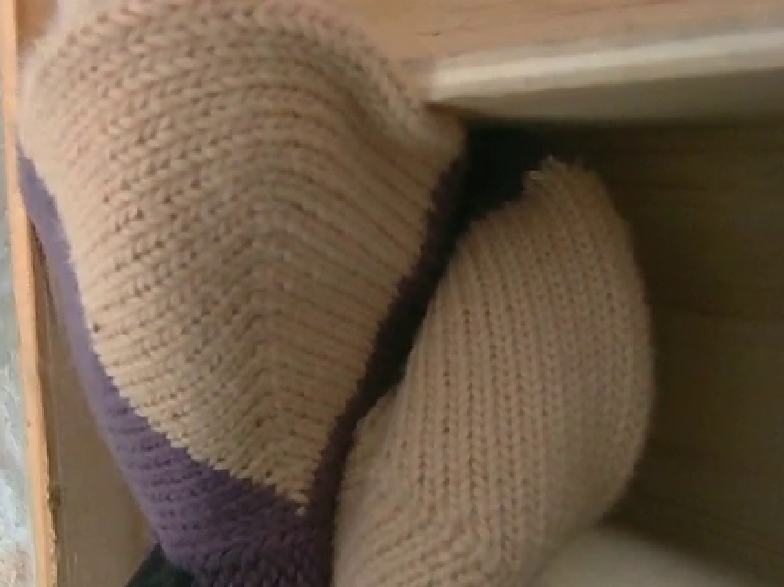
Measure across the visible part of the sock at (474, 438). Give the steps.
Physical span ≈ 2.2 cm
Edges: (384, 399), (614, 499)
Span in pixels = √((614 − 384)² + (499 − 399)²) = 251 px
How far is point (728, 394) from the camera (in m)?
0.084
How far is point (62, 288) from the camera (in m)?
0.064
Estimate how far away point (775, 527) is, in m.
0.082
